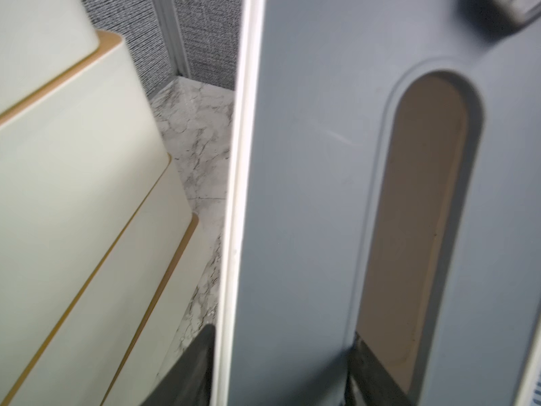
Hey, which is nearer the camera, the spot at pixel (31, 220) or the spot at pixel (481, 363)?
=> the spot at pixel (481, 363)
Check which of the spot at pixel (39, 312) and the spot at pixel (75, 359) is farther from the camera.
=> the spot at pixel (75, 359)
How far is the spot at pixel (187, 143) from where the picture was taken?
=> 48.7 cm
